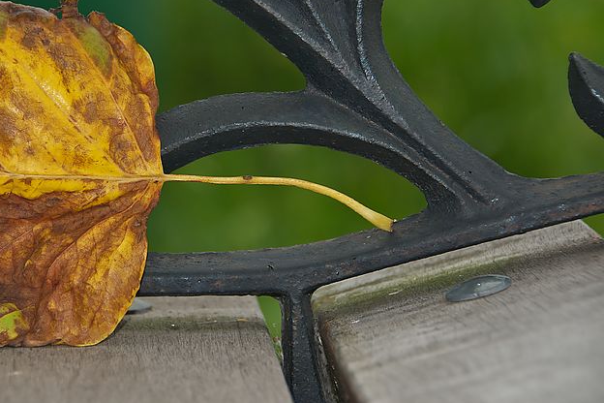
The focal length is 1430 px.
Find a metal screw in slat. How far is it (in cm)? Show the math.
Position in the image: (478, 288)
Endpoints: (444, 296), (511, 279)
Apparent size = √((511 - 444)² + (296 - 279)²) = 69 px
Actual size ≈ 1.4 cm
Distance = focal length · actual size / apparent size = 1430 · 1.4 / 69 = 29.0 cm
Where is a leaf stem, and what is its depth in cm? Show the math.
Position in the image: (286, 181)
Endpoints: (161, 175), (393, 220)
Apparent size = √((393 - 161)² + (220 - 175)²) = 236 px
Actual size ≈ 5.0 cm
Distance = focal length · actual size / apparent size = 1430 · 5.0 / 236 = 30.3 cm
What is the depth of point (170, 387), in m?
0.26
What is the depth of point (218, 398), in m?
0.26
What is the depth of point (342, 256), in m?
0.30
